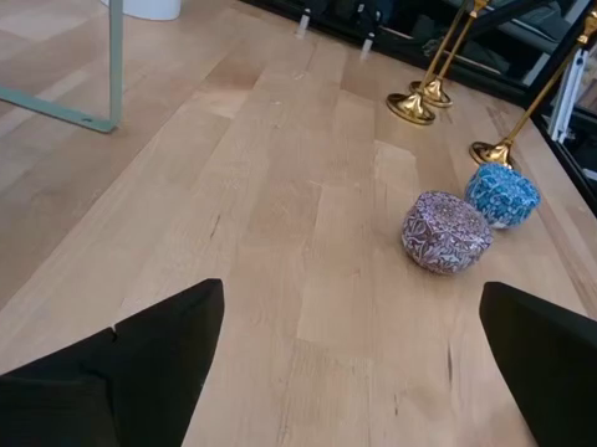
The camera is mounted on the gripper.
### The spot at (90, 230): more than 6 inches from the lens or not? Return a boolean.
true

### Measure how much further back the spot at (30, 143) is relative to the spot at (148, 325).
Close to 8.1 inches.

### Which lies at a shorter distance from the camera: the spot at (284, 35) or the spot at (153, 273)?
The spot at (153, 273) sits closer.

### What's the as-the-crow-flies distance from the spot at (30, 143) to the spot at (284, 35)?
Somewhere around 16.6 inches.

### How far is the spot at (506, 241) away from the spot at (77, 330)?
Somewhere around 13.9 inches.

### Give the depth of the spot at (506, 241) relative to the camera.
Approximately 14.7 inches.

